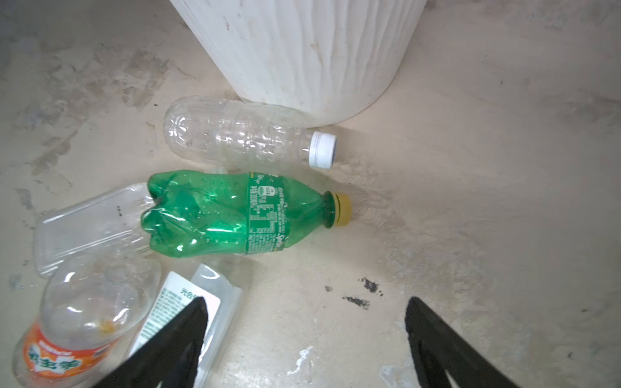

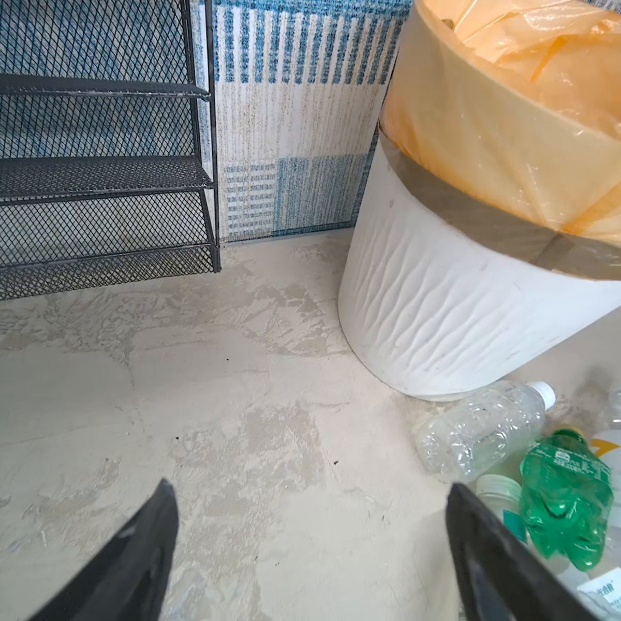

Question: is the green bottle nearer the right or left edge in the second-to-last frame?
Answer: left

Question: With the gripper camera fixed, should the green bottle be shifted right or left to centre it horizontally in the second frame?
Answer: left

